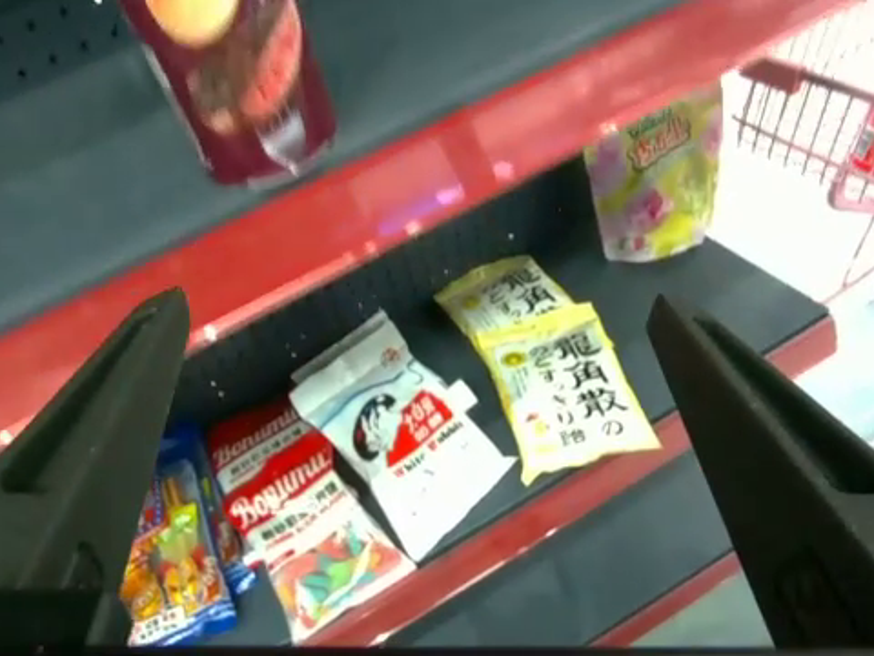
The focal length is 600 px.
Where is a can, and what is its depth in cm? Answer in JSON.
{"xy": [226, 46], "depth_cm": 22.1}
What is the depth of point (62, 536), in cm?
7.5
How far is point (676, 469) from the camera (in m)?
0.944
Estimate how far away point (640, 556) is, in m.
0.883
